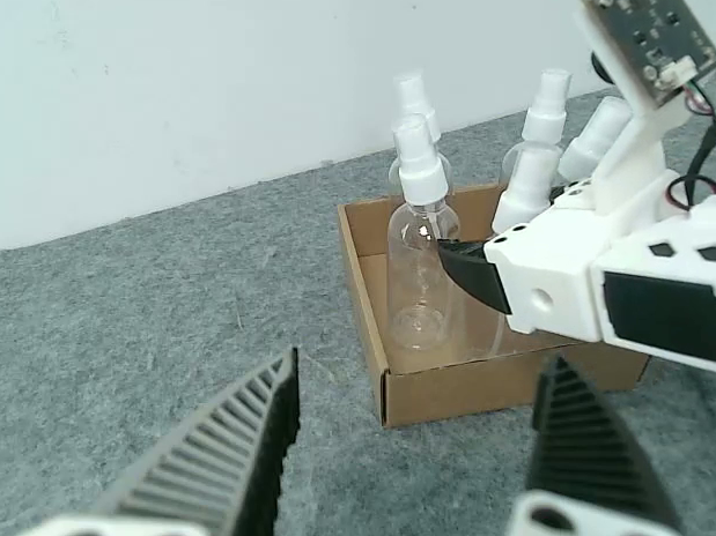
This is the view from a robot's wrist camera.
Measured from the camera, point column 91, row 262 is 42.6 centimeters away.
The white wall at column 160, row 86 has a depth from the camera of 42.6 centimeters.
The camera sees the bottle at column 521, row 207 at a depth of 25.6 centimeters.
